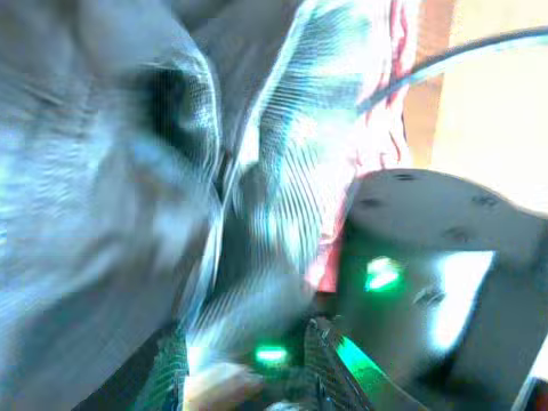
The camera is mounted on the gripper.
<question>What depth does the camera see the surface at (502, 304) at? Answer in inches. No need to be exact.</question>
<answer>4in</answer>
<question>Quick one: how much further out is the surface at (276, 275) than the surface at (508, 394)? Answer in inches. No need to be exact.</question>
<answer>3in</answer>
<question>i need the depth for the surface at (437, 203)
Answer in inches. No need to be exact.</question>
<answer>5in</answer>
